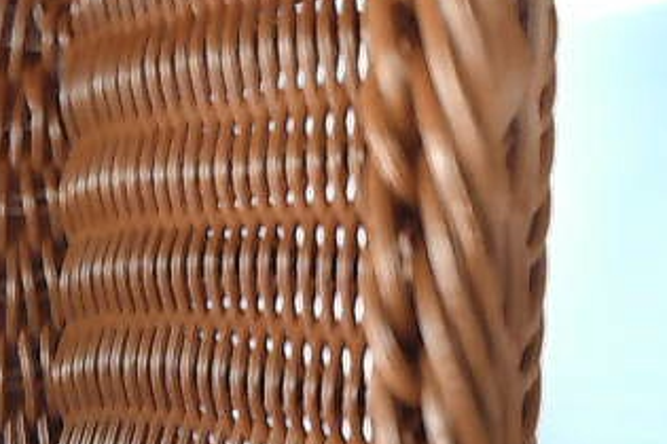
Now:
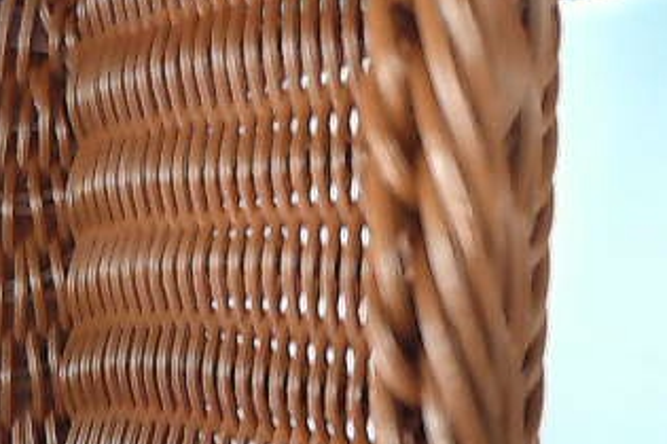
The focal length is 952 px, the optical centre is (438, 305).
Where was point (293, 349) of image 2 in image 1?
moved
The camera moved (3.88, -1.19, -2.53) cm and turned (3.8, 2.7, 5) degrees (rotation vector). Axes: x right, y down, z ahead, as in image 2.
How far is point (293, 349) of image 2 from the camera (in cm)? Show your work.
Match in image 1: it moved, so can't triangulate
Depth by eye ≈ 19.3 cm
